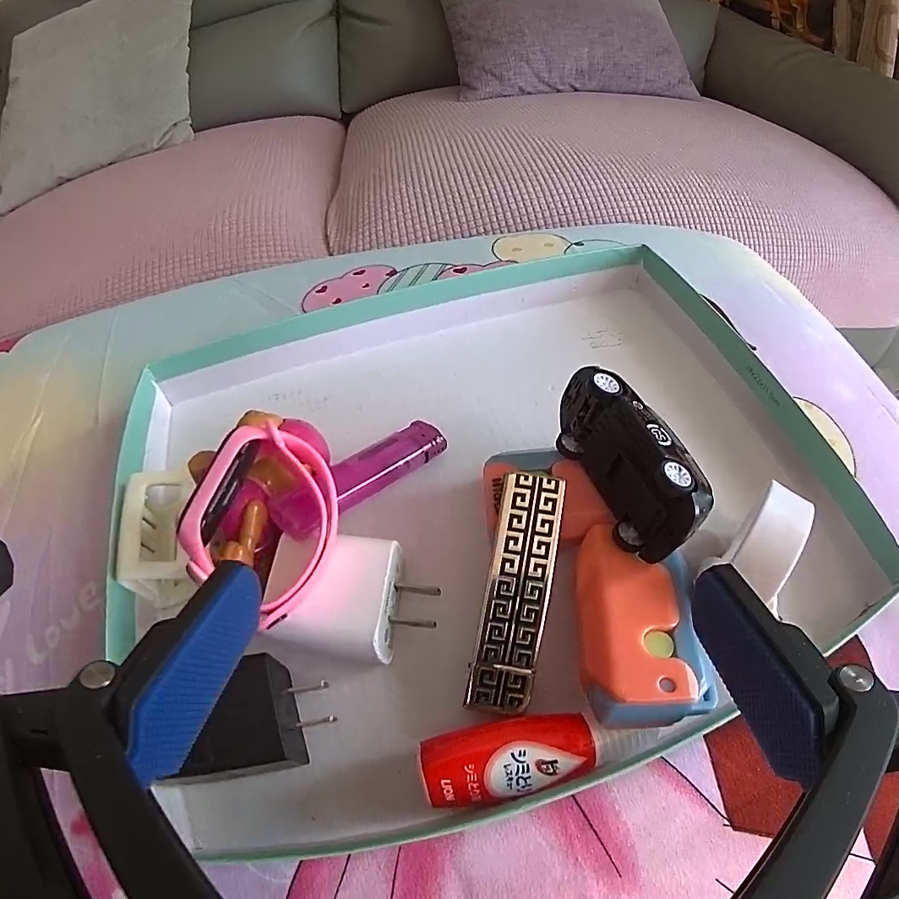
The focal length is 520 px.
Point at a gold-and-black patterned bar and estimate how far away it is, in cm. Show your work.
Location: (516, 586)
Edges: (486, 588), (550, 597)
Span in the image = √((550 − 486)² + (597 − 588)²) = 65 px
True span ≈ 2.0 cm
Distance from the camera = focal length × true span / span in the image = 520 × 2.0 / 65 = 16.0 cm
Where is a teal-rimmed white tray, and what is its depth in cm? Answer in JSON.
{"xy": [846, 483], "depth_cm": 17.5}
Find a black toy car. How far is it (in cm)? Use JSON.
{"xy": [635, 463], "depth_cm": 16.3}
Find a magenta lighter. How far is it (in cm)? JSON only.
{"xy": [391, 463], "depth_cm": 20.3}
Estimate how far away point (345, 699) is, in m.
0.158
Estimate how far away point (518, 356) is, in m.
0.265
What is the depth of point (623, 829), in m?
0.123
